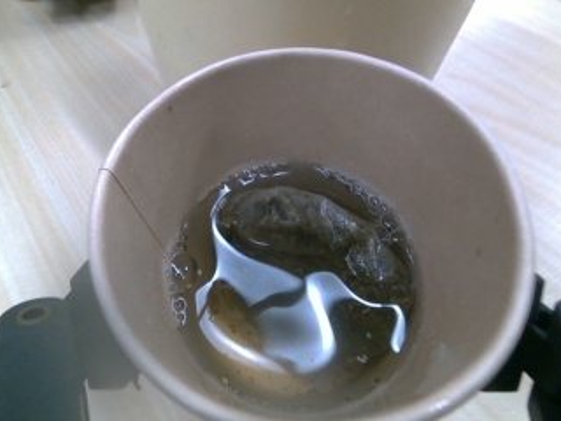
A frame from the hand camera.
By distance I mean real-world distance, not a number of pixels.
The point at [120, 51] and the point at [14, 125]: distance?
About 0.081 meters.

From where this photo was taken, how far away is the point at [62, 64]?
About 0.235 meters.

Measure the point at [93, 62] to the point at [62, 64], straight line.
About 0.021 meters.

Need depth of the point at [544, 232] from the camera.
About 0.185 meters.

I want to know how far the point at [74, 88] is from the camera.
About 0.223 meters.

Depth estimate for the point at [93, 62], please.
About 0.236 meters.

